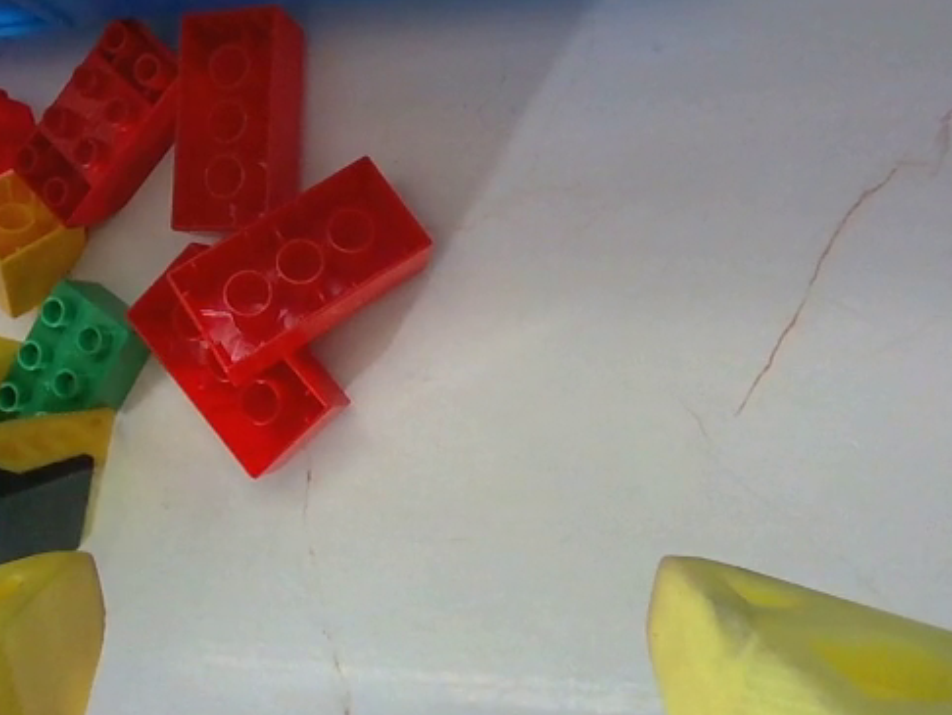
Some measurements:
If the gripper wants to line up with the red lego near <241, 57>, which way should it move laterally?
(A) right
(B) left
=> B
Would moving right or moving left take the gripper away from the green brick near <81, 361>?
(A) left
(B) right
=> B
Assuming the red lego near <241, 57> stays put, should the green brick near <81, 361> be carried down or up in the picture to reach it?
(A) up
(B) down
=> A
